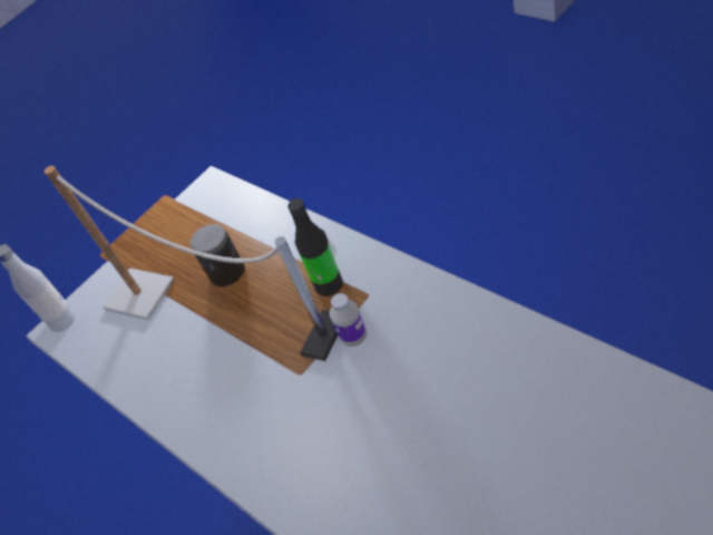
* **lens-to-bottle at (348, 321) distance:** 1.38 m.
* **lens-to-jar at (217, 246) distance:** 1.53 m.
* **camera range to pixel (306, 321):** 1.50 m.
* **distance from the jar at (217, 246) to the bottle at (348, 321):** 0.33 m.
